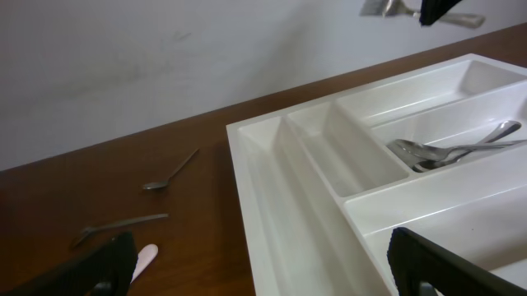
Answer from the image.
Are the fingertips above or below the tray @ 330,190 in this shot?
Below

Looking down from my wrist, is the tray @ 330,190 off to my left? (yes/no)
No

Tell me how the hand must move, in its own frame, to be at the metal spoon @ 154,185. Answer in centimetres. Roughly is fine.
17 to the left, 16 down and 28 forward

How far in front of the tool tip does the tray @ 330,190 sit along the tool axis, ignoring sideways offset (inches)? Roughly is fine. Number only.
6

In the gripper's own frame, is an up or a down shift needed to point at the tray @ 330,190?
down

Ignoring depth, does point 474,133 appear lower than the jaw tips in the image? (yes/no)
No

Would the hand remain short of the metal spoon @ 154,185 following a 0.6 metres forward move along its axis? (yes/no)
No

